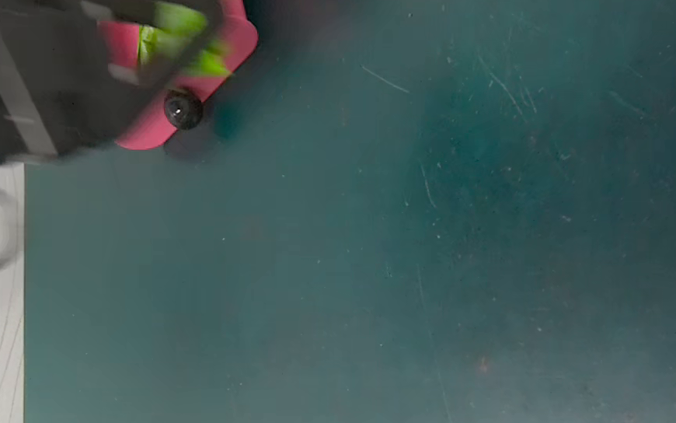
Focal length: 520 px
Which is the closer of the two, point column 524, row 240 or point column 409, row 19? point column 524, row 240
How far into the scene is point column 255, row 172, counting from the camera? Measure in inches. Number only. 15.8
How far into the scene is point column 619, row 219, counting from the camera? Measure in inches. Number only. 9.1
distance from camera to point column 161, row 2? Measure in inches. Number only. 8.8
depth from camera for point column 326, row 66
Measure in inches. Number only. 14.5
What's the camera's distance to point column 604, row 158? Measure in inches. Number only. 9.5
